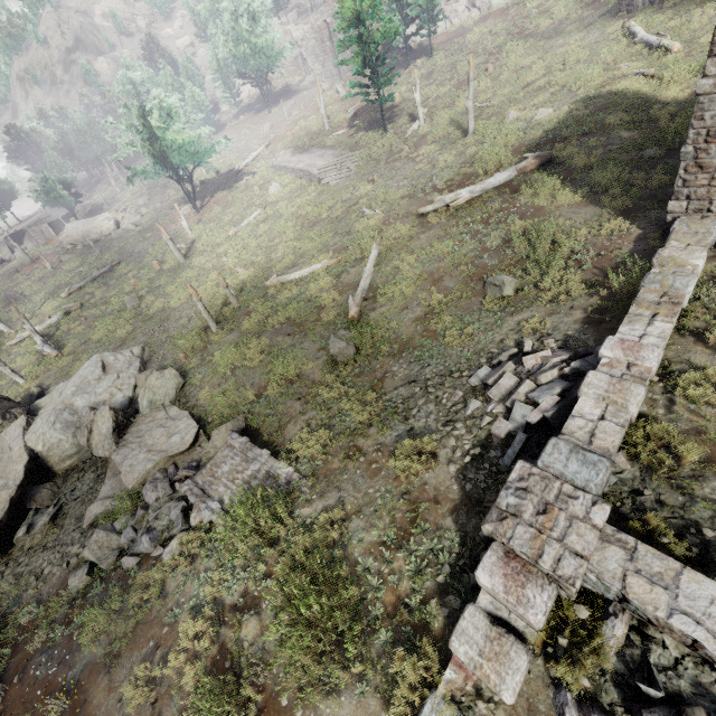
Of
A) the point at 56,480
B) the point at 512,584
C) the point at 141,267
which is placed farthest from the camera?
the point at 141,267

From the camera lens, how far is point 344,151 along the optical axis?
29969 millimetres

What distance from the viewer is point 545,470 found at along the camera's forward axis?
18.3 ft

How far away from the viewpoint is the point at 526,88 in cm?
2217

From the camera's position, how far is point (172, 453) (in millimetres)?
11180

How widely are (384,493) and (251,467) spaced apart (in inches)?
151

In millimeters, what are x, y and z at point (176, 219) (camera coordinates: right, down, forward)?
(-18726, -14231, 36875)

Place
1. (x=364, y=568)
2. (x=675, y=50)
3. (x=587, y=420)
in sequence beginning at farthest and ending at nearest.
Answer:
1. (x=675, y=50)
2. (x=364, y=568)
3. (x=587, y=420)

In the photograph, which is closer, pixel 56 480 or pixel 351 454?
pixel 351 454

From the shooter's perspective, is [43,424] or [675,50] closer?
[43,424]

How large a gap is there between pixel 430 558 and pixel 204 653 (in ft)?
14.9

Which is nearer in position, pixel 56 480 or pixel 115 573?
pixel 115 573

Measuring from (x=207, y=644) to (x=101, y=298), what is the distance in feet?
96.1

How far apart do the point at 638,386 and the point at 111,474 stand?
1491 cm

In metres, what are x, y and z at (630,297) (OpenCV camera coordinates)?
(6.40, -1.43, 8.41)

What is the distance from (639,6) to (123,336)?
37.1 m

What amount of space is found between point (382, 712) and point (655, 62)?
26395 millimetres

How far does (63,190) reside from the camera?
168 feet

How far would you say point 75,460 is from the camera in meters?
13.4

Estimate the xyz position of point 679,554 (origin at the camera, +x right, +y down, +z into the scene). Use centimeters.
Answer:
(430, 262, 479)

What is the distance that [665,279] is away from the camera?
7.64 metres

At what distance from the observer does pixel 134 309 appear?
78.8ft

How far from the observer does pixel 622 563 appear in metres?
4.49
